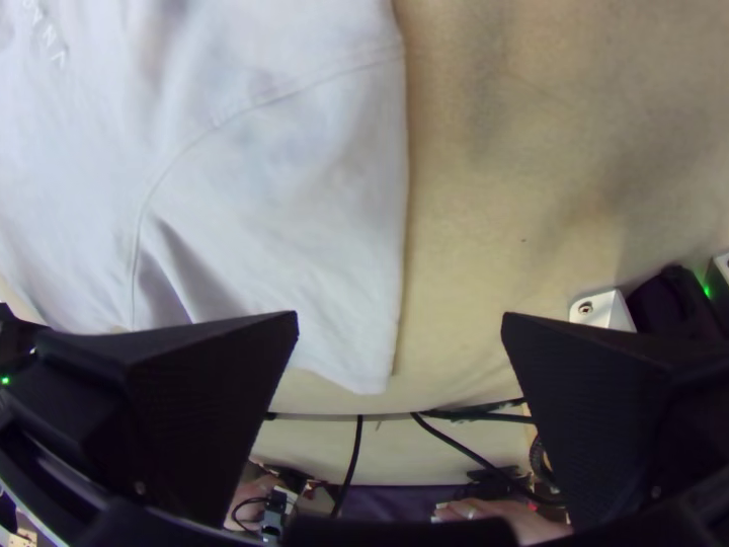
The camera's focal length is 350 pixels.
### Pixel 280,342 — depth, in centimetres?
About 10.0 centimetres

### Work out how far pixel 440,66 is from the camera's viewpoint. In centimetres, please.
About 8.8 centimetres

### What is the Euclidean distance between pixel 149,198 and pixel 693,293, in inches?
About 10.4 inches

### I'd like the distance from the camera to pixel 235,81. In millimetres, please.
About 100 millimetres

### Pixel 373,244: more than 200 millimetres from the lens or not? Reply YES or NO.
NO

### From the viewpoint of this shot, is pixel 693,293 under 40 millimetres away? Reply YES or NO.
NO

